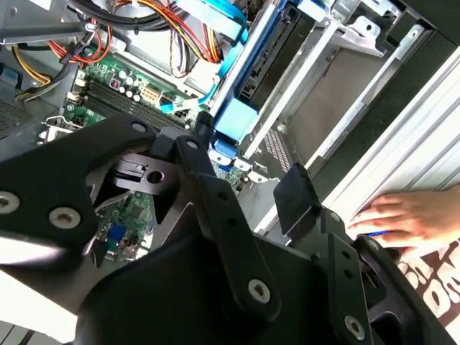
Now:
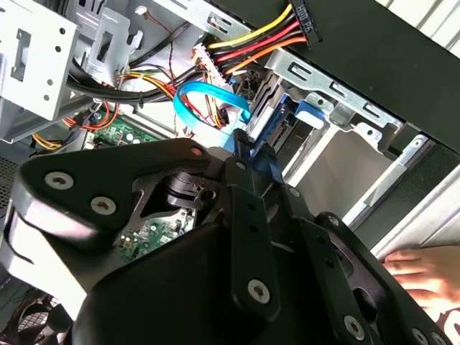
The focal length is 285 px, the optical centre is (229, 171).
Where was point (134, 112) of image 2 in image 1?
[126, 50]
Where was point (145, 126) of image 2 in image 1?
[137, 65]
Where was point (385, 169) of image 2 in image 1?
[382, 65]
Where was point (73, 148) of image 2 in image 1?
[62, 89]
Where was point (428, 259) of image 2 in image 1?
[409, 201]
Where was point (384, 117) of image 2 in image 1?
[383, 4]
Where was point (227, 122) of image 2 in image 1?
[223, 58]
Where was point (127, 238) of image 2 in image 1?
hidden
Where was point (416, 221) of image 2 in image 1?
[401, 166]
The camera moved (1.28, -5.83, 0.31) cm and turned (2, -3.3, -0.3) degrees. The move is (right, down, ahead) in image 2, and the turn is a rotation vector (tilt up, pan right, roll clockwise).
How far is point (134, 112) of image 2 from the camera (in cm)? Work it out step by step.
Same point in image 1: (126, 50)
Lens distortion: small
Corrected for the turn = (126, 50) rotated by (-2, 3.3, 0.3) degrees = (146, 63)
Disparity in y = 63 − 112 = -49 px
Pixels from centre = 63 − 171 = -108 px
Depth = (focal length × move down − pixels from centre × move ahead) / disparity = (285 × (-5.83) − (-108) × 0.31) / (-49) = (-1661.55 − (-33.48)) / (-49) = -1628.07 / (-49) = 33.2 cm
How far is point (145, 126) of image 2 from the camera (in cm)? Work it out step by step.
Same point in image 1: (137, 65)
Lens distortion: small
Corrected for the turn = (137, 65) rotated by (-2, 3.3, 0.3) degrees = (156, 77)
Disparity in y = 77 − 126 = -49 px
Pixels from centre = 77 − 171 = -94 px
Depth = (focal length × move down − pixels from centre × move ahead) / disparity = (285 × (-5.83) − (-94) × 0.31) / (-49) = (-1661.55 − (-29.14)) / (-49) = -1632.41 / (-49) = 33.3 cm
